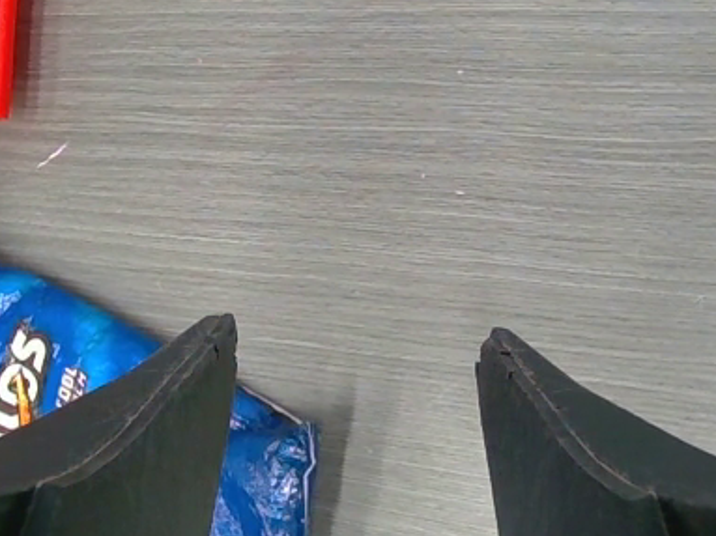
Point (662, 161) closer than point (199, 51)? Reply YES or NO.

YES

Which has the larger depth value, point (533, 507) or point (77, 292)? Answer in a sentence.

Point (77, 292) lies farther out.

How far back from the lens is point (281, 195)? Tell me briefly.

Estimated at 403 mm.

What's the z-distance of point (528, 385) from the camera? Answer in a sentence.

The depth is 109 mm.

